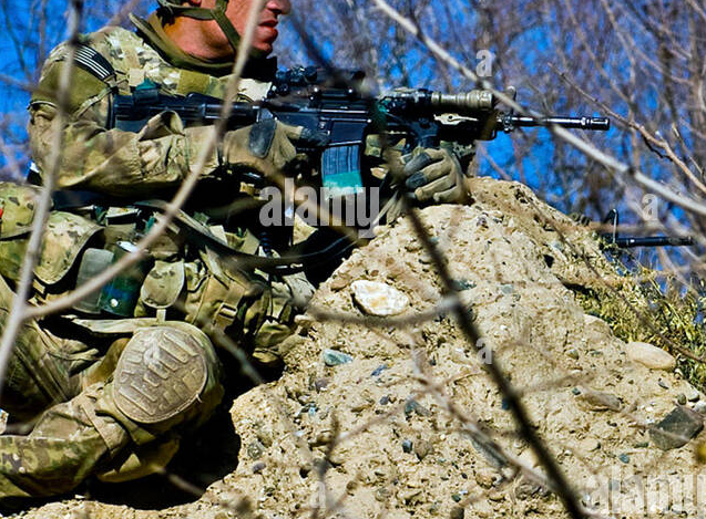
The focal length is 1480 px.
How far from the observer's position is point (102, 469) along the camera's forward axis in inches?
211

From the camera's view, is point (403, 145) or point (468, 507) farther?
point (403, 145)

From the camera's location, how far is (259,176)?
5860mm

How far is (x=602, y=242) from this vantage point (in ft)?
23.8

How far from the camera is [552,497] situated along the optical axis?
5044 mm

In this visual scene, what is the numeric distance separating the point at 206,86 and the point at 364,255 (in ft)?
3.15

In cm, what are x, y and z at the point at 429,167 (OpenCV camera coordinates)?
(31, -37, 593)

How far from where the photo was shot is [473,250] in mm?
5841

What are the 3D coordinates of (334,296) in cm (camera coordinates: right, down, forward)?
(-7, 14, 585)

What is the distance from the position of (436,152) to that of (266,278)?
2.80ft

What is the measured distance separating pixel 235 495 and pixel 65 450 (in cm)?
65

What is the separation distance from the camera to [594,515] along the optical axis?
3.52 metres

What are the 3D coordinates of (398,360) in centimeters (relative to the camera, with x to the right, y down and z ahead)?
(17, 39, 569)

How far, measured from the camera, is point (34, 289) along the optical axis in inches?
225

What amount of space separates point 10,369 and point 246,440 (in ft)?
3.13

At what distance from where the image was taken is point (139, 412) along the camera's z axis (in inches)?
206

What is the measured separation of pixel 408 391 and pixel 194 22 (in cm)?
180

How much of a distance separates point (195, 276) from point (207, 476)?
2.52 ft

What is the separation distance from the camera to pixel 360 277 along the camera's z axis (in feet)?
19.3
